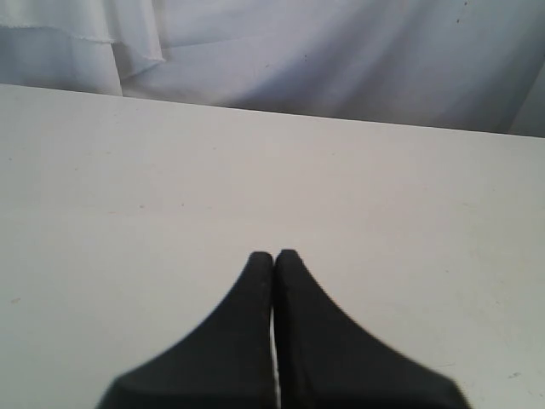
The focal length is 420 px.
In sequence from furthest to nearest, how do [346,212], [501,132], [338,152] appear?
[501,132], [338,152], [346,212]

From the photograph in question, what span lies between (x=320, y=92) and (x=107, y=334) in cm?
67.0

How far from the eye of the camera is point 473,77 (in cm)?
86.0

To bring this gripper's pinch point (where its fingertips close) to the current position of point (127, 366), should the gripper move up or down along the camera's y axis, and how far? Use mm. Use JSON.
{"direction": "down", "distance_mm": 94}

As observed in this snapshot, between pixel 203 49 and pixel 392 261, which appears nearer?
pixel 392 261

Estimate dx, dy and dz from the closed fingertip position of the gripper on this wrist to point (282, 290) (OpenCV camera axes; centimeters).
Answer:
(0.1, -0.8, -2.5)

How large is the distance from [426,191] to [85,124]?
47.6 cm

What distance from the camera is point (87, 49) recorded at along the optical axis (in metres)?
0.768

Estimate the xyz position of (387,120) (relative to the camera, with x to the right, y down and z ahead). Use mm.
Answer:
(252, -141, 914)

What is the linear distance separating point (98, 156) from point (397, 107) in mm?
620

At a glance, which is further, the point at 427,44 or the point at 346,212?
the point at 427,44

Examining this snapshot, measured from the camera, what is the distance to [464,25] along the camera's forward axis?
80.8cm

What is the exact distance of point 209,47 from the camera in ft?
2.676

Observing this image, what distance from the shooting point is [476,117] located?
905 millimetres

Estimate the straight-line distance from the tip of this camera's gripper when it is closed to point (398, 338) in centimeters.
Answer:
24.9

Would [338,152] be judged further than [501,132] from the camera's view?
No

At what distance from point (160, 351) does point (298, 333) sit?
0.867ft

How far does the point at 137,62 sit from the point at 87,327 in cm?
63.3

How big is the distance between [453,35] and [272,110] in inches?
14.86

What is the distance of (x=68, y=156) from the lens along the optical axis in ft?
1.733

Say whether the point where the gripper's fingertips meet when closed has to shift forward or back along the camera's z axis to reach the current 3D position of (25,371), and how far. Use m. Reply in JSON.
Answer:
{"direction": "forward", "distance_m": 0.166}

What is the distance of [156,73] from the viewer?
2.784 feet

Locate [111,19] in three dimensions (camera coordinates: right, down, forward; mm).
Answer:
(-289, -302, 769)

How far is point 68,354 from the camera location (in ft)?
0.982

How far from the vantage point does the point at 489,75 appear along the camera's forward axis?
85.6 cm

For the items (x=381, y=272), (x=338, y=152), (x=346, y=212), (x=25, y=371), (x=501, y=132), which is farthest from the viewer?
(x=501, y=132)

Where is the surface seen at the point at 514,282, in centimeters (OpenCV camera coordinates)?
(22.7, 9.0, 39.4)
